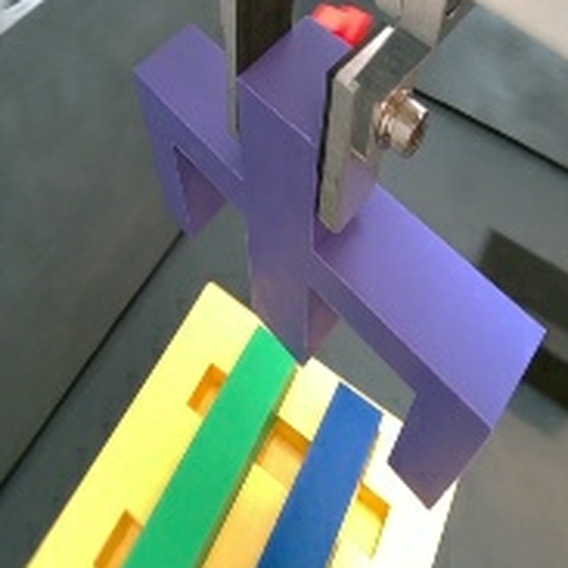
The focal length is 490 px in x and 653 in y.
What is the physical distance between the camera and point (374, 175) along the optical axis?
0.451ft

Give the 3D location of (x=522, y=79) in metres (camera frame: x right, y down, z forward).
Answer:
(0.287, -0.185, 0.581)

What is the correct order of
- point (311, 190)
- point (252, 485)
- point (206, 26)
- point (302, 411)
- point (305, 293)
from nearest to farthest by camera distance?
1. point (311, 190)
2. point (305, 293)
3. point (252, 485)
4. point (302, 411)
5. point (206, 26)

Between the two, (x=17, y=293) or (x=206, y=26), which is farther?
(x=206, y=26)

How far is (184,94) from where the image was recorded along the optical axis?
0.184m

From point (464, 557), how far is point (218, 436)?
210 mm

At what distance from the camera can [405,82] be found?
109 millimetres

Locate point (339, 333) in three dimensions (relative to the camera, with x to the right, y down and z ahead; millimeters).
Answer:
(53, 35, 471)

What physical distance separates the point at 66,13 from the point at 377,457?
0.395 metres

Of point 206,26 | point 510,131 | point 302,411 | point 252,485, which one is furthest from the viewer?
point 510,131

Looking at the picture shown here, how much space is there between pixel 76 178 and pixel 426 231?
14.47 inches

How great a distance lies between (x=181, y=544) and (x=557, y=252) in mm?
442

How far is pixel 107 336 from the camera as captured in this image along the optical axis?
460 millimetres

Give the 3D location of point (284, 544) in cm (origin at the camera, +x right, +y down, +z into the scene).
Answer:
(0.0, 12.3, 31.3)

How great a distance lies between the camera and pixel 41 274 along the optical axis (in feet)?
1.353

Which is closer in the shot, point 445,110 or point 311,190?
point 311,190

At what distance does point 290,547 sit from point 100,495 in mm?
139

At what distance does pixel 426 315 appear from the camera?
0.477ft

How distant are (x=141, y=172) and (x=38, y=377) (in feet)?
0.564

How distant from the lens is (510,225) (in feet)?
1.768

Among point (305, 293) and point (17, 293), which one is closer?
point (305, 293)

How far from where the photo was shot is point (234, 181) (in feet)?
0.568

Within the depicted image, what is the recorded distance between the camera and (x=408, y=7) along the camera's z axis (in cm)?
10.2
